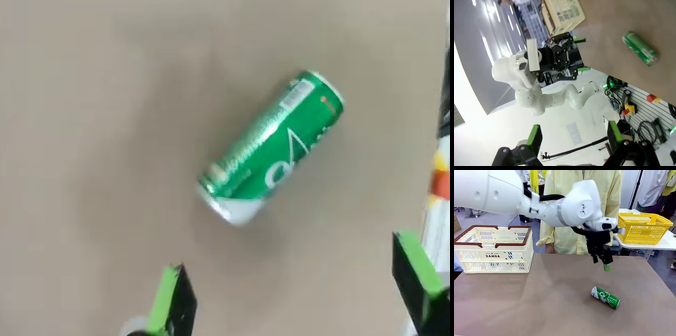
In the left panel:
How about the can near (272,145), does it exceed 0.1 metres across? Yes or no?
no

How big is the can near (272,145) along its longest side? Answer in a sentence.
The real-world length of the can near (272,145) comes to approximately 0.135 metres.

